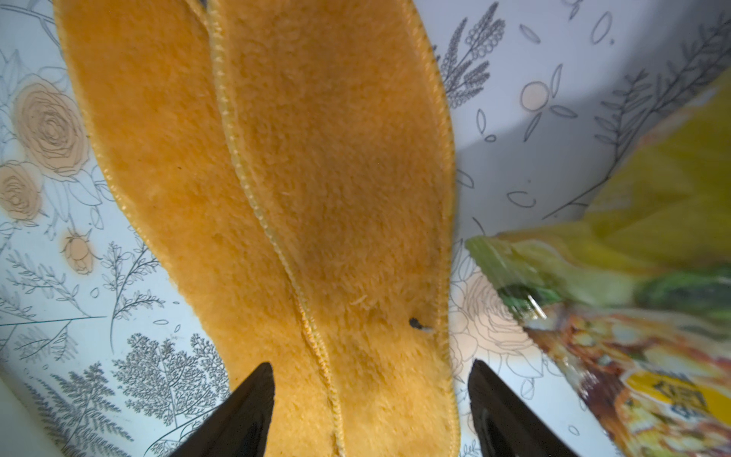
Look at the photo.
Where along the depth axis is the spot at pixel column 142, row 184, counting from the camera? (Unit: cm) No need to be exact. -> 11 centimetres
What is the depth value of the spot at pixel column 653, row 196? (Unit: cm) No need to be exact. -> 6 centimetres
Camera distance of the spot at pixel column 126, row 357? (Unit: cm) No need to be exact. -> 15 centimetres
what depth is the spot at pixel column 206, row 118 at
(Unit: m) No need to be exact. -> 0.10 metres
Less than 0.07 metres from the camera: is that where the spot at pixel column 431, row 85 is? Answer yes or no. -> no
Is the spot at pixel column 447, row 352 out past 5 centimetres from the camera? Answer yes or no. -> yes
